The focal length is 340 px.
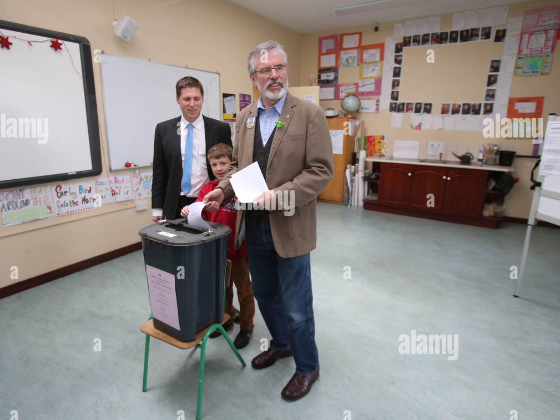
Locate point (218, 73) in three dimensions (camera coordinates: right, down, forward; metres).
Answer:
(-0.81, -1.78, 4.54)

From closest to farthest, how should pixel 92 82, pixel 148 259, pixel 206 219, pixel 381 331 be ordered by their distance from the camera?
pixel 148 259
pixel 206 219
pixel 381 331
pixel 92 82

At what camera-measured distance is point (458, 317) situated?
254cm

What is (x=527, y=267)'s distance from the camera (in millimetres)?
3511

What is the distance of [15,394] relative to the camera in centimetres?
166

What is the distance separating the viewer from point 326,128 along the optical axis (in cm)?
155

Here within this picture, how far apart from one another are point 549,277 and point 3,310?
4685mm

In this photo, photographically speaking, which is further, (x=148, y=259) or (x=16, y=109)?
(x=16, y=109)

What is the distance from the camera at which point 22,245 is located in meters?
2.72

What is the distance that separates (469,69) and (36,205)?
5.75 metres

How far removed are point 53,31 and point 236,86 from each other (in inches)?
97.3

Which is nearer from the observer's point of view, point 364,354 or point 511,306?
point 364,354

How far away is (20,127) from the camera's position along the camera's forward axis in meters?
2.62

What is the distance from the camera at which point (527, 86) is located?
16.1ft

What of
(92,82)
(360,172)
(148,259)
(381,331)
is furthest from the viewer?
(360,172)

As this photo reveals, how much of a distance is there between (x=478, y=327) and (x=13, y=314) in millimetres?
3361

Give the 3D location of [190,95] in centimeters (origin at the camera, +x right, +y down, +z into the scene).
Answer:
(-52, -66, 199)

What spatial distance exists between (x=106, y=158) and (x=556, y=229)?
225 inches

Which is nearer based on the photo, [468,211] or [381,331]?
[381,331]

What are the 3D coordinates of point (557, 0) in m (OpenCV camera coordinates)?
(3.47, -2.62, 4.58)

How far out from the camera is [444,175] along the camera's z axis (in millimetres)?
4984

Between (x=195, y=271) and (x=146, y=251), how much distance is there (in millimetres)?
265

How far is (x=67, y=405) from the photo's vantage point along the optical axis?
5.25ft
